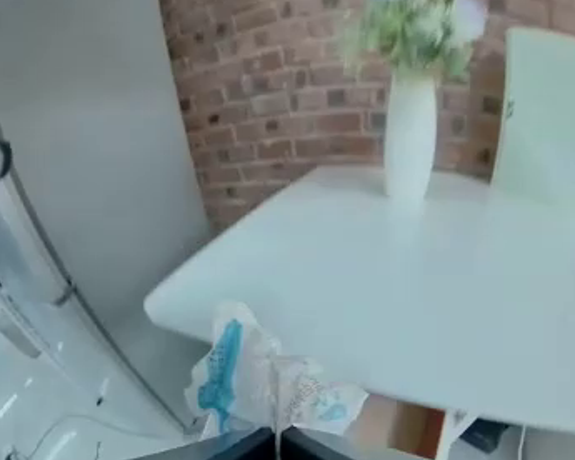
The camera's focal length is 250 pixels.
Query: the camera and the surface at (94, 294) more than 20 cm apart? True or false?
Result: true
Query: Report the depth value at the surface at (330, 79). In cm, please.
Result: About 60.5 cm.
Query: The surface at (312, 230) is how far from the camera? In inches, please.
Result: Somewhere near 13.4 in.
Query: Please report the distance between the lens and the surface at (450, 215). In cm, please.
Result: Somewhere near 34.4 cm.
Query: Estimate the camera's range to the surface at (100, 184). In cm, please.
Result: Depth: 49.0 cm.
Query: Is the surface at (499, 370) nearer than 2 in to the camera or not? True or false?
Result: false
